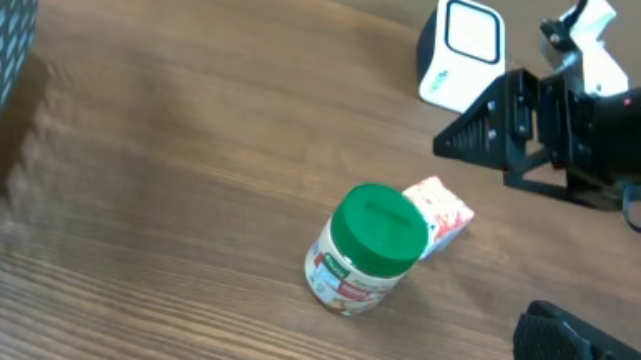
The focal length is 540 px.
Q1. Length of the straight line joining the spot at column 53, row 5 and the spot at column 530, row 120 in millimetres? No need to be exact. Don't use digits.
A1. four hundred eighty-two millimetres

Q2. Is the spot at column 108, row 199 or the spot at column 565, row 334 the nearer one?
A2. the spot at column 565, row 334

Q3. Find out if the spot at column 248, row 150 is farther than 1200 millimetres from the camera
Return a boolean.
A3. false

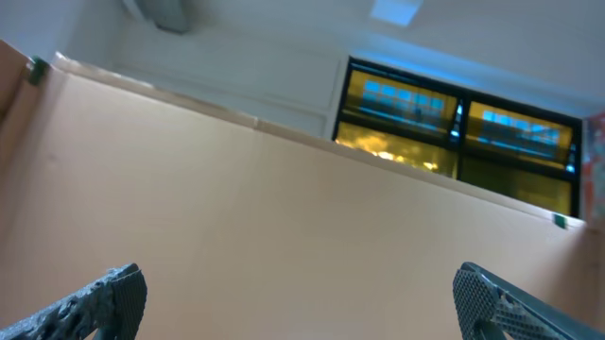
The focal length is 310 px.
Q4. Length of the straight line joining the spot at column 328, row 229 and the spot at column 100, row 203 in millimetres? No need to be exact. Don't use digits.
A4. five hundred sixty-one millimetres

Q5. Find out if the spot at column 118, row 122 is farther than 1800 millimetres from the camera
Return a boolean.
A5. false

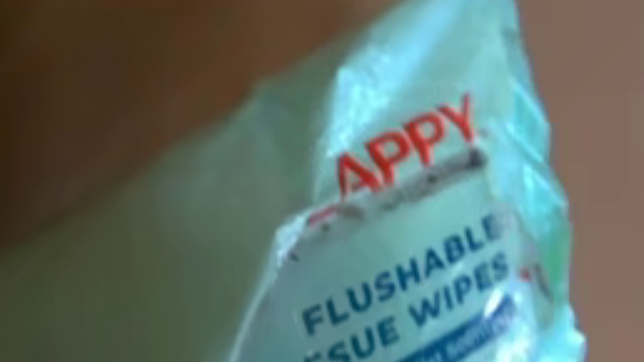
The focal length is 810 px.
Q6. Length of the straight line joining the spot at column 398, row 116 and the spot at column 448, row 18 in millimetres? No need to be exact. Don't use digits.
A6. sixteen millimetres

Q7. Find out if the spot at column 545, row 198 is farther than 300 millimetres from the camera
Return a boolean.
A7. false

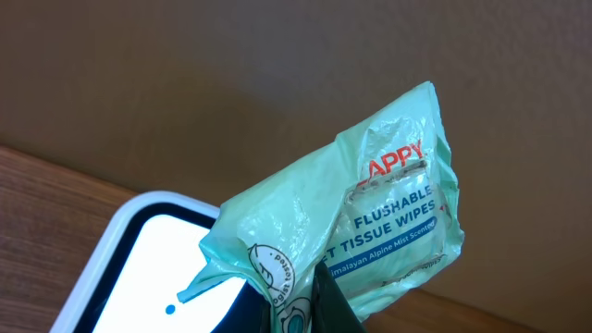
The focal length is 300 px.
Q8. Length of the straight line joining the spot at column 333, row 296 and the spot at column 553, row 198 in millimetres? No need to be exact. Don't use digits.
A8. two hundred sixty-one millimetres

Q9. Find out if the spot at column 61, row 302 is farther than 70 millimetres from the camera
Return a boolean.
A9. true

